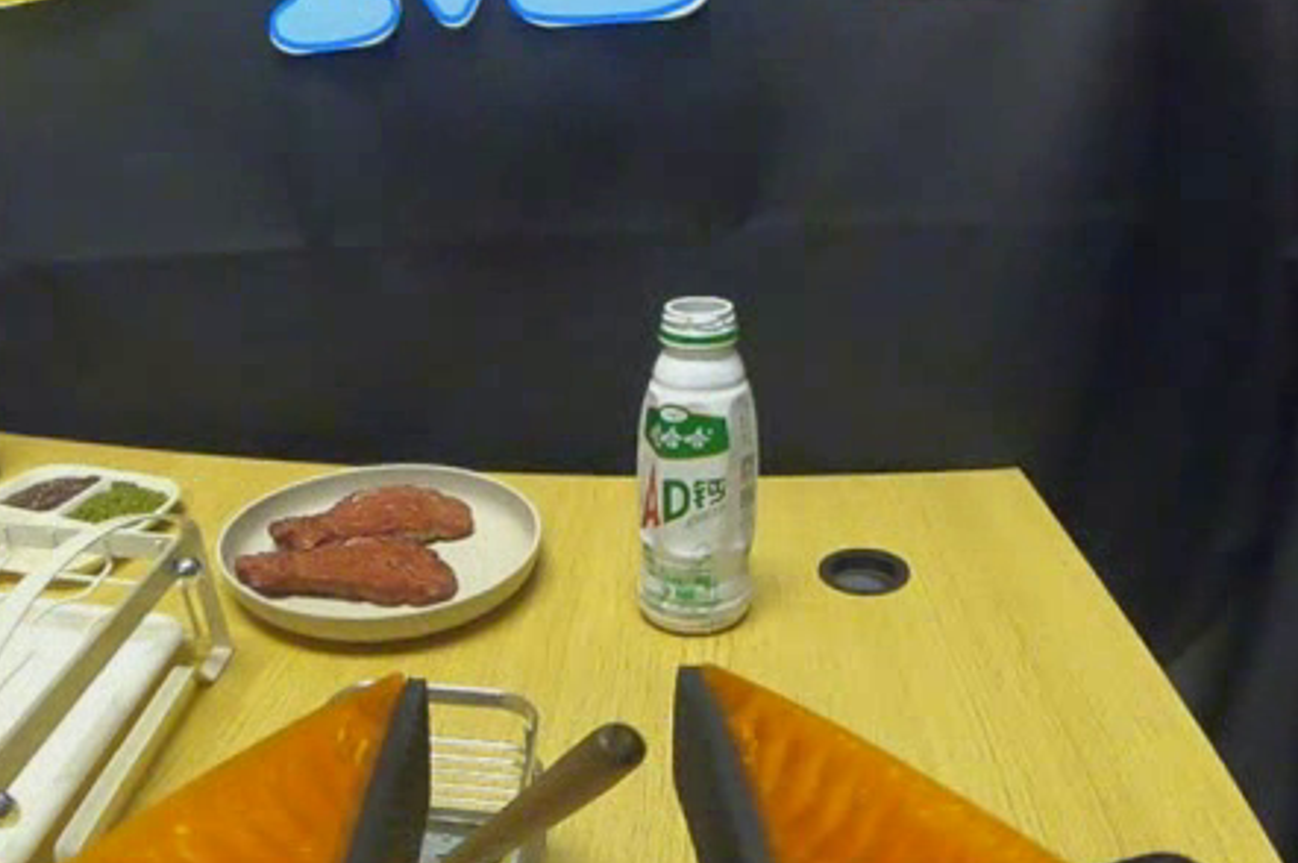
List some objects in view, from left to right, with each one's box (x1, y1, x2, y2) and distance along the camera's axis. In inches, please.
round white plate: [217, 464, 543, 646], 23.4 in
brown fried chicken: [235, 534, 458, 608], 21.4 in
brown fried chicken: [270, 484, 473, 549], 24.3 in
white and green bottle: [637, 296, 758, 634], 18.2 in

